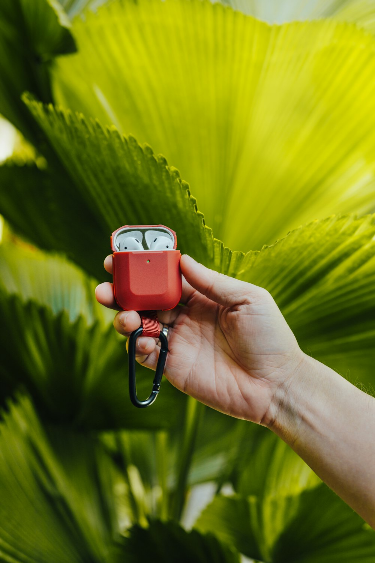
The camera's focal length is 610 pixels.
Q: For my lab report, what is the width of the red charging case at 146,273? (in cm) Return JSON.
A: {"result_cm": 5}
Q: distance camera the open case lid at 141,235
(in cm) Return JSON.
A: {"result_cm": 45}
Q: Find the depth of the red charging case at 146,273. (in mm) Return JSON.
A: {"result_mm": 437}
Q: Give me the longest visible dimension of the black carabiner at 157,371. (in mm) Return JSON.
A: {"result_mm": 61}
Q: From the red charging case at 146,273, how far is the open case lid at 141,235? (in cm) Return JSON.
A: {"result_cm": 3}
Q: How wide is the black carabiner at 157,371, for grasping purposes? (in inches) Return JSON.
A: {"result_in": 1}
